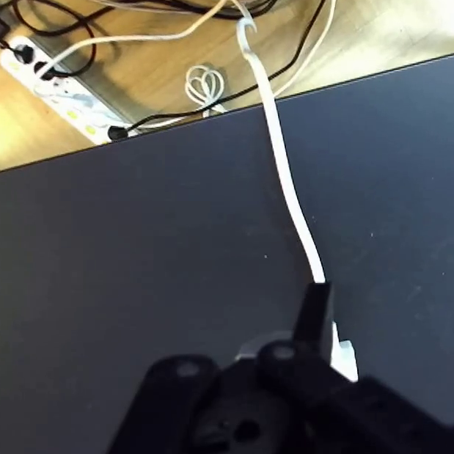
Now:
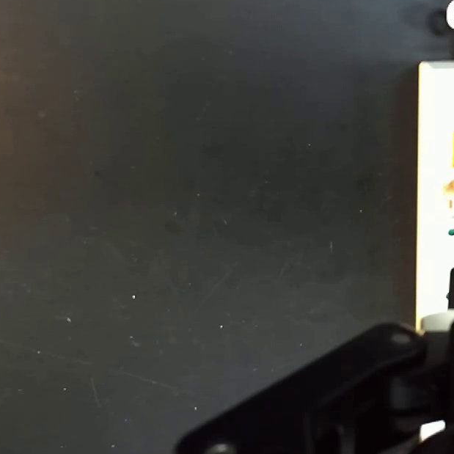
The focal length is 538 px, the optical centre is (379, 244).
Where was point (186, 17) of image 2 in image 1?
[169, 347]
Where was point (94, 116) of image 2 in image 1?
[119, 402]
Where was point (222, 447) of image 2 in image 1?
on the gripper
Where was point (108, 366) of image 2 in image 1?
out of view
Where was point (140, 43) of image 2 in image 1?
[144, 363]
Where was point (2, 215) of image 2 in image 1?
out of view
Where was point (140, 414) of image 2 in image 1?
out of view
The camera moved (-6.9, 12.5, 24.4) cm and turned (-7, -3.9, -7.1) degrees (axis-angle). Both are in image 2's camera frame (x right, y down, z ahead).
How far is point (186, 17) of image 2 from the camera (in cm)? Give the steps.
Match in image 1: (169, 347)
Lens distortion: small
With the camera's turn undone = (169, 347) rotated by (7, 3.9, 7.1) degrees = (206, 255)
Parallax in y = 255 - 17 = 238 px
Pixels from centre = 255 - 244 = 11 px
Depth = (focal length * move down - pixels from centre * move ahead) / parallax = (538 * 12.5 - 11 * 24.4) / 238 = (6725 - 268.4) / 238 = 6456.6 / 238 = 27.1 cm
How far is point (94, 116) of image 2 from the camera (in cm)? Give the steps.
Match in image 1: (119, 402)
Lens distortion: small
With the camera's turn undone = (119, 402) rotated by (7, 3.9, 7.1) degrees = (156, 300)
Parallax in y = 300 - 116 = 184 px
Pixels from centre = 300 - 244 = 56 px
Depth = (focal length * move down - pixels from centre * move ahead) / parallax = (538 * 12.5 - 56 * 24.4) / 184 = (6725 - 1366.4) / 184 = 5358.6 / 184 = 29.1 cm
